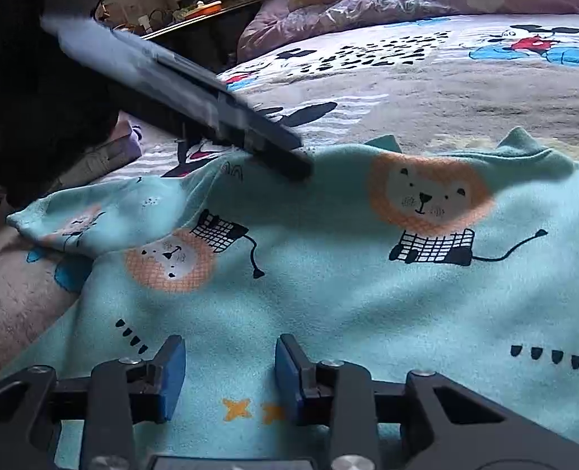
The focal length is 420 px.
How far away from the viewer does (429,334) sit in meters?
0.14

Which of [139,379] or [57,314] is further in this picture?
[57,314]

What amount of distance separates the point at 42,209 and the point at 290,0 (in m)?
1.28

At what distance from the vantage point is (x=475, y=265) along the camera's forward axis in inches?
6.42

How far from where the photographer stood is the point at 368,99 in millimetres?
421

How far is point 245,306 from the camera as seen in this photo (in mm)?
182

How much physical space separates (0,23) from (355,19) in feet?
3.74

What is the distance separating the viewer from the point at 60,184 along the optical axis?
1.577ft

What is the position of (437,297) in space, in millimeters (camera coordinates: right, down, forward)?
(59, 24, 156)

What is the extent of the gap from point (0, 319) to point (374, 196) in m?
0.27

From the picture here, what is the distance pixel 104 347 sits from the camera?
17.6cm

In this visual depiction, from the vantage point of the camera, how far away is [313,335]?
0.523 feet

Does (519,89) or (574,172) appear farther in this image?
(519,89)

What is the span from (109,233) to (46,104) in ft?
0.36

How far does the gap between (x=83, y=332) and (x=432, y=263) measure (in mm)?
167

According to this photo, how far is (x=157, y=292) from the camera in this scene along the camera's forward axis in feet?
0.67

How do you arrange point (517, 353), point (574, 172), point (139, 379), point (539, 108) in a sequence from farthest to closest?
point (539, 108)
point (574, 172)
point (517, 353)
point (139, 379)

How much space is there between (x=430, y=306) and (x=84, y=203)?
34.7 cm

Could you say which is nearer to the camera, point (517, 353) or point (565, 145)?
point (517, 353)

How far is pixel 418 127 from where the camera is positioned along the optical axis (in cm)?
32.5

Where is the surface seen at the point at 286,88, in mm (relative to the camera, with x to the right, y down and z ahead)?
(-1, -221, 606)

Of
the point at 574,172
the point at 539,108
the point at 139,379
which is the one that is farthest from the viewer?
the point at 539,108

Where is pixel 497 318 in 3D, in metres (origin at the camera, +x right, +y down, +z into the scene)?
(0.077, 0.029, 0.137)
